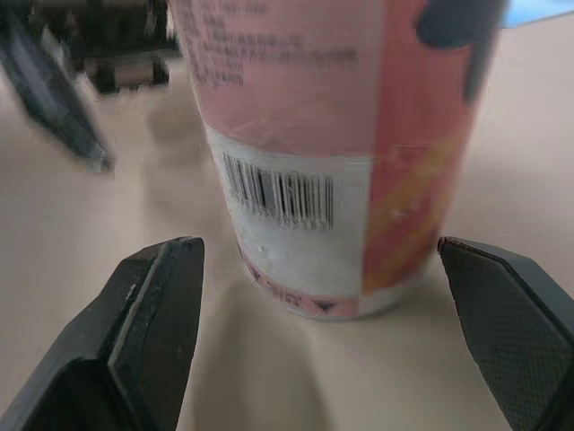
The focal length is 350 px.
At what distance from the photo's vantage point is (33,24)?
0.133m

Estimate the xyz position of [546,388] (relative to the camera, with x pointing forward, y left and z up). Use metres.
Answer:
(0.061, -0.045, -0.031)

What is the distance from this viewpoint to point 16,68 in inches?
4.94

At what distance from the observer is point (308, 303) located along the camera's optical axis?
0.096 m

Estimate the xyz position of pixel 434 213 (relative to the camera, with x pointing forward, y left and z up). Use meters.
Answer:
(0.082, -0.034, 0.000)

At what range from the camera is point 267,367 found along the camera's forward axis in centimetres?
9.1

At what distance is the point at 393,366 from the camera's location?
8.6cm

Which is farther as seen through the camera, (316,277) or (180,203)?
(180,203)

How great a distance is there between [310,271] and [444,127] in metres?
0.044

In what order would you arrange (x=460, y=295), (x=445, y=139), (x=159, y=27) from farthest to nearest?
(x=159, y=27), (x=460, y=295), (x=445, y=139)

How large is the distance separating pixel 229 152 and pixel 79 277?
0.077 m

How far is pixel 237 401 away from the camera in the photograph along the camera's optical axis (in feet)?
0.279

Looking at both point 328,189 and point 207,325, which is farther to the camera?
point 207,325

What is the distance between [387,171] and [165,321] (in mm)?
51

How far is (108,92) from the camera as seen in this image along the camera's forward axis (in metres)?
0.182

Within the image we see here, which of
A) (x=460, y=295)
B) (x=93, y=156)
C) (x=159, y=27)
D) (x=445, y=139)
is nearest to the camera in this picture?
(x=445, y=139)

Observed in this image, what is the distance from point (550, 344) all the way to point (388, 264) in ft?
0.113

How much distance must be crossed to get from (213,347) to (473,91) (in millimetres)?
87

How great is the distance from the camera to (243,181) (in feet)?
0.247

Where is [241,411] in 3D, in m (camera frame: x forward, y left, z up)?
(0.083, 0.012, -0.047)

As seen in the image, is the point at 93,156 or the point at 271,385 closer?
the point at 271,385

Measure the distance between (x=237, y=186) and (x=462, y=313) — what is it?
63 millimetres

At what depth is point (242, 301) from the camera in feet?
0.348
